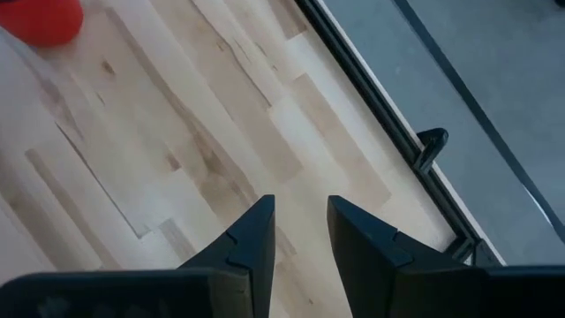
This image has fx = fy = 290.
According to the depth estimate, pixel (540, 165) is 159 cm from the camera.
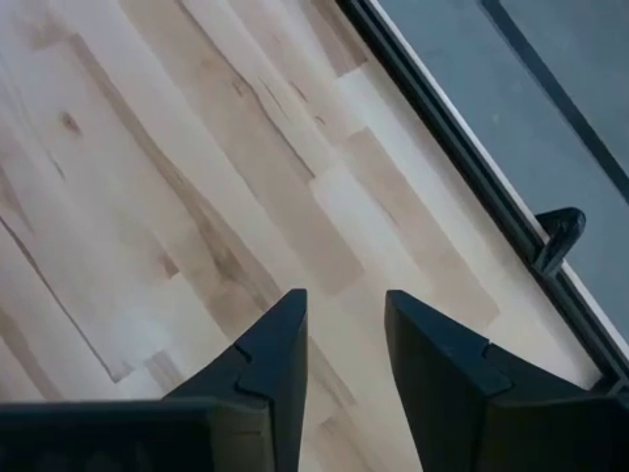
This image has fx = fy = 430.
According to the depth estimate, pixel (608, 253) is 146 cm from the camera.
